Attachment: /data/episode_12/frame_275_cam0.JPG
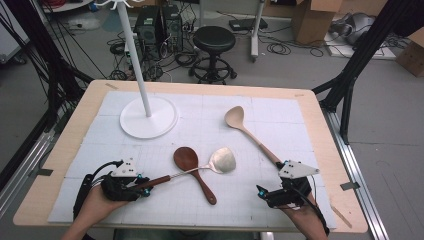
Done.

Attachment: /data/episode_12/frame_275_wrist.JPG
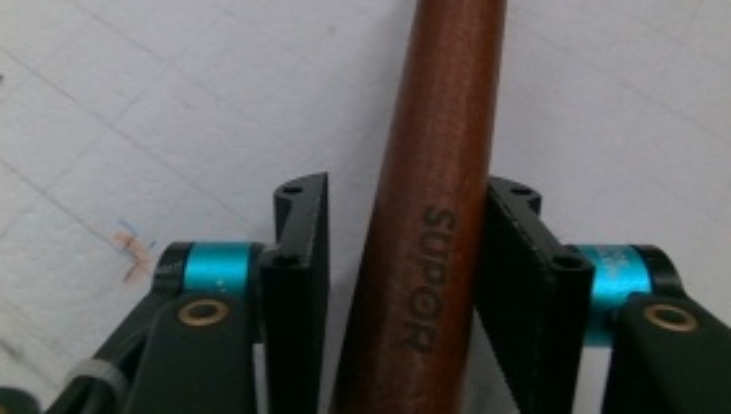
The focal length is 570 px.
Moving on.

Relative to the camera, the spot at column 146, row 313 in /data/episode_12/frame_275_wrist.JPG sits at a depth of 7.3 centimeters.
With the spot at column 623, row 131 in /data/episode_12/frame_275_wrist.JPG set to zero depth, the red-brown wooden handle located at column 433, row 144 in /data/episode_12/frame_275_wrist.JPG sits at -4.8 centimeters.
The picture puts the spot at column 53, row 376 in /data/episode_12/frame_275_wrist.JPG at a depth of 10.2 centimeters.
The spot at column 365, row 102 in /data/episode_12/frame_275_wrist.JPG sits 12.9 centimeters from the camera.
